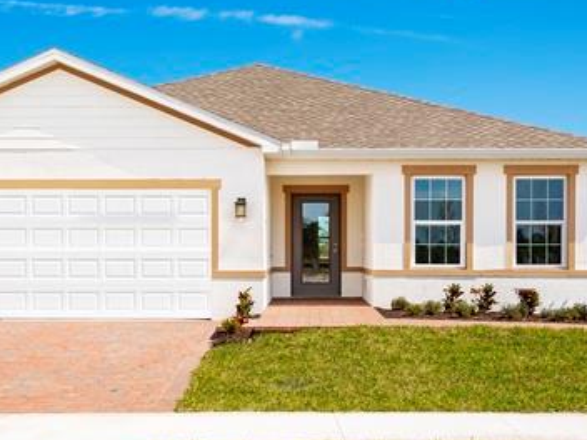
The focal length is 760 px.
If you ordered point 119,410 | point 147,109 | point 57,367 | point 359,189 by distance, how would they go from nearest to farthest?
point 119,410, point 57,367, point 147,109, point 359,189

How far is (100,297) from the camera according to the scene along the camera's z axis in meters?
15.7

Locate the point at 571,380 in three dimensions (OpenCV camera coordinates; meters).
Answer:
(3.83, 2.21, 10.75)

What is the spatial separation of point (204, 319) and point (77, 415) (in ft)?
22.6

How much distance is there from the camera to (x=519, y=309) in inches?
630

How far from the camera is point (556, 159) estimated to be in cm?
1680

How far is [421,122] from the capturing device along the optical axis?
18.5 meters

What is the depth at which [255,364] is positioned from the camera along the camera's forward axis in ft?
38.0

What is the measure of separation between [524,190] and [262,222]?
19.5 ft

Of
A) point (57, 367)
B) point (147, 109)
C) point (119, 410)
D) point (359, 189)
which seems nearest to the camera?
point (119, 410)

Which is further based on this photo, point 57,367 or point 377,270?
point 377,270

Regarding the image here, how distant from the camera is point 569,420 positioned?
28.9 feet

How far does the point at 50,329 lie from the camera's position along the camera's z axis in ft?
48.0

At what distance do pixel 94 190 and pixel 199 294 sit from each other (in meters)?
3.03

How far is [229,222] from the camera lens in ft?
51.1

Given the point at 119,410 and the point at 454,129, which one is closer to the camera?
the point at 119,410

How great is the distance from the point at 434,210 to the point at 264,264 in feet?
13.3

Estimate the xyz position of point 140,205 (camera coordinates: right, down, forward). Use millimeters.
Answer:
(-3139, -294, 15571)

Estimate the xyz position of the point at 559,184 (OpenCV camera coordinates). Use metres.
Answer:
(5.88, -0.80, 16.99)

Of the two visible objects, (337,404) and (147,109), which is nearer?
(337,404)

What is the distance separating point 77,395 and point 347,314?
7.08 metres

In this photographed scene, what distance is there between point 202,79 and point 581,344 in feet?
44.6

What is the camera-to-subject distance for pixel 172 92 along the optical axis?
20.7 m
